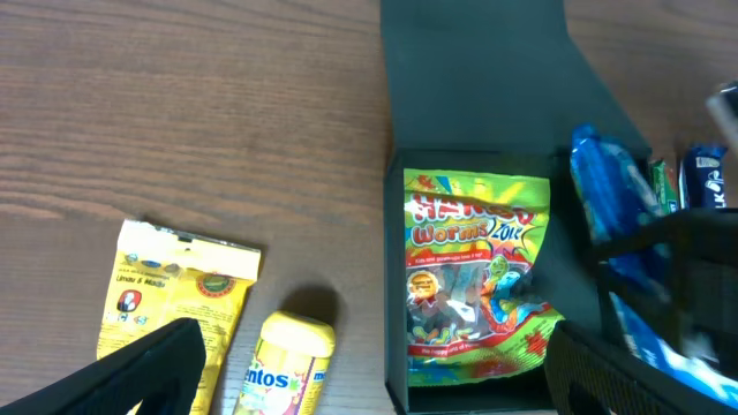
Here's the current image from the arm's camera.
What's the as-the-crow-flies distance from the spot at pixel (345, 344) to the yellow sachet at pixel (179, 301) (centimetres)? 13.6 cm
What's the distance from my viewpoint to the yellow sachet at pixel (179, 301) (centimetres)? 28.4 cm
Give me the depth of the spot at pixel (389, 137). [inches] 14.1 in
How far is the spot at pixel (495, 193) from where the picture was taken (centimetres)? 33.3 cm
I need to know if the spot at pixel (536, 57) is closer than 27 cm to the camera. No
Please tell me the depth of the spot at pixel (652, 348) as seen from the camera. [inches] 7.1 in
